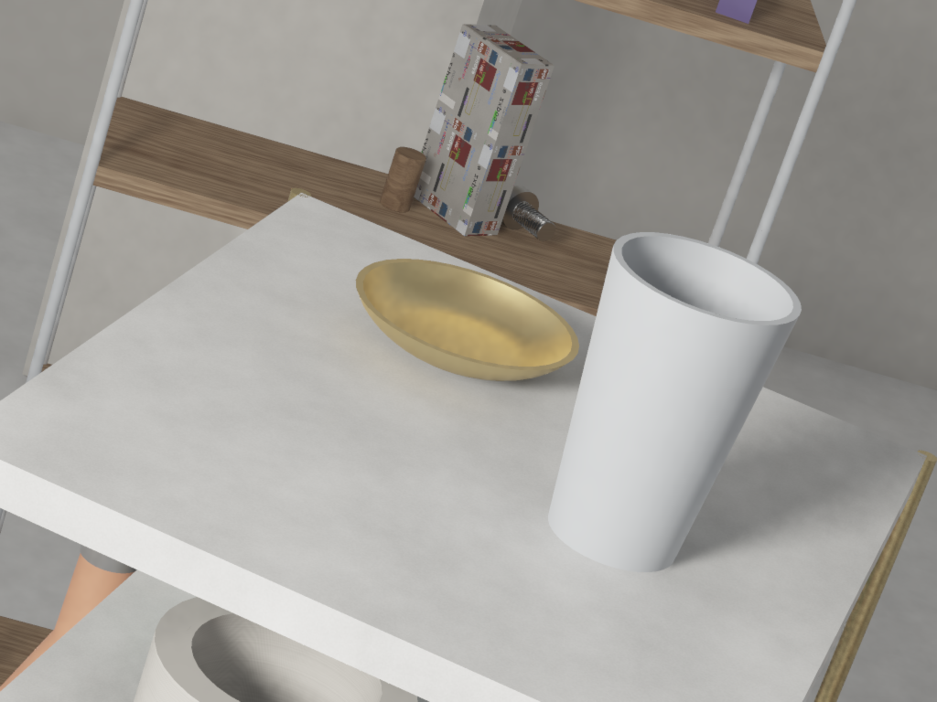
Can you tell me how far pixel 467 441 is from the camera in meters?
1.10

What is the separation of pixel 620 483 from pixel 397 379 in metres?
0.14

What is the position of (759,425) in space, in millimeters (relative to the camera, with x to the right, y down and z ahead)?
(117, 30, 1195)

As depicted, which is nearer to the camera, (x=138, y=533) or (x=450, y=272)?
(x=138, y=533)

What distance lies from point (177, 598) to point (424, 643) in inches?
12.81

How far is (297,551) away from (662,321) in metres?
0.14

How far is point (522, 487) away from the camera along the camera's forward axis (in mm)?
1076

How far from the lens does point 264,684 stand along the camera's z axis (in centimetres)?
118.3

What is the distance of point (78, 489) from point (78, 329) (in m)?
2.98

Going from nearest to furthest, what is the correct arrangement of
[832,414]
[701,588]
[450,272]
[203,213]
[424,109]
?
[701,588] < [450,272] < [203,213] < [424,109] < [832,414]

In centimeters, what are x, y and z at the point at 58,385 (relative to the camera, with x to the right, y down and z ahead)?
(-14.4, 1.2, 103.6)

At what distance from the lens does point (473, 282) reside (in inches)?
47.31

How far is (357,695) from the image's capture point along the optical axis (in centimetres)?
116.5

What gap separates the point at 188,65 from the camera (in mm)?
3765

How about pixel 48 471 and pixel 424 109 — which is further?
pixel 424 109

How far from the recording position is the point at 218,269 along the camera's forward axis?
117.1cm

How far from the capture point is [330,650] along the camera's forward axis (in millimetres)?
957
